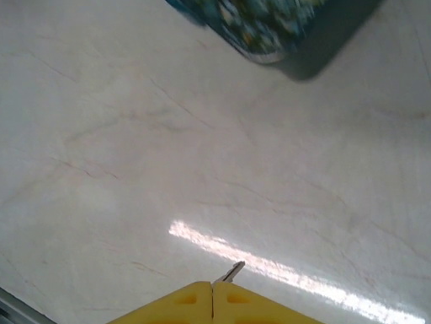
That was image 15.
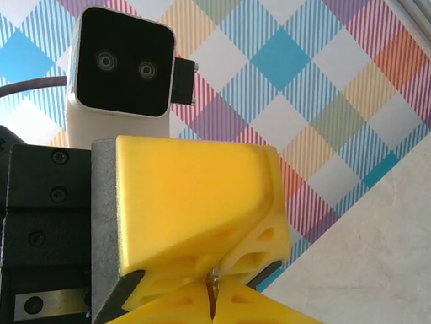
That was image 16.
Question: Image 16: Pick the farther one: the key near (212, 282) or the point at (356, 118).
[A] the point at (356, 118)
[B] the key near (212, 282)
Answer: A

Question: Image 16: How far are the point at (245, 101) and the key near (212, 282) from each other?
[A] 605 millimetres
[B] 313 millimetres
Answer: A

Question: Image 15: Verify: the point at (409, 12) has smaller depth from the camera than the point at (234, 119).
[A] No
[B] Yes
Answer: B

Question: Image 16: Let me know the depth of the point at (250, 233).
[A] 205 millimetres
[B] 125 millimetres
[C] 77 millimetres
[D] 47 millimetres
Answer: C

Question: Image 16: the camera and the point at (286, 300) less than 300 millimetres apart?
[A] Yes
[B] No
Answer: B

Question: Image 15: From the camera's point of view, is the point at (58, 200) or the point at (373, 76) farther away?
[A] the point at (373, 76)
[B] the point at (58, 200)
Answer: B

